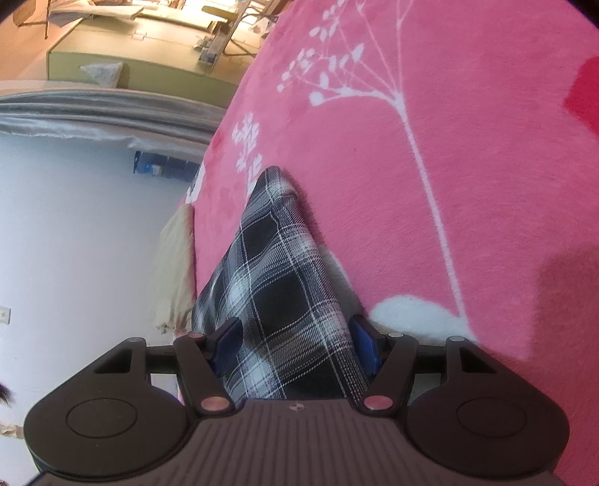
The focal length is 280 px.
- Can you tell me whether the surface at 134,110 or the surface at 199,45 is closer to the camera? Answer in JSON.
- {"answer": "surface at 134,110"}
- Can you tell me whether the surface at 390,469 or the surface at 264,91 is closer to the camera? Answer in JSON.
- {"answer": "surface at 390,469"}
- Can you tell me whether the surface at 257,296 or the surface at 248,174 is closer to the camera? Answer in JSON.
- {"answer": "surface at 257,296"}
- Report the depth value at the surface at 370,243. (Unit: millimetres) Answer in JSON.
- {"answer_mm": 138}
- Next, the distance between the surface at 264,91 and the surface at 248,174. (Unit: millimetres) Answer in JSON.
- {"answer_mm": 107}
